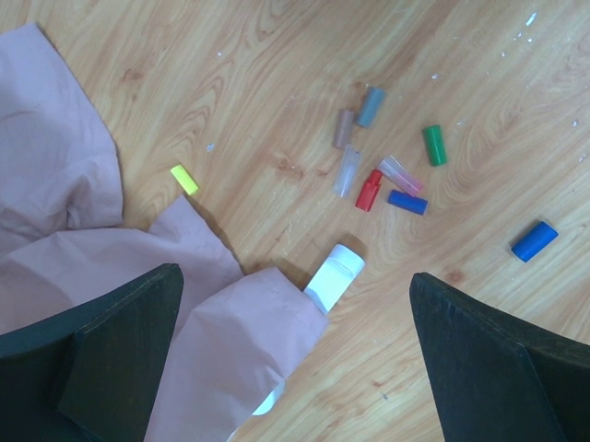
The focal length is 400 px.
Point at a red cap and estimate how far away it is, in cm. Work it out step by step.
Position in the image: (371, 186)
Edge pixels: (361, 209), (378, 170)
Size in the image = sqrt((378 - 361)^2 + (209 - 170)^2) = 43 px
Actual size: about 3.4 cm
Distance from the camera = focal length * actual size / size in the image = 400 * 3.4 / 43 = 31.6 cm
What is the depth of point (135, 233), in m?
0.392
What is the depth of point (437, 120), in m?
0.306
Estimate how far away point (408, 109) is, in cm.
31.1
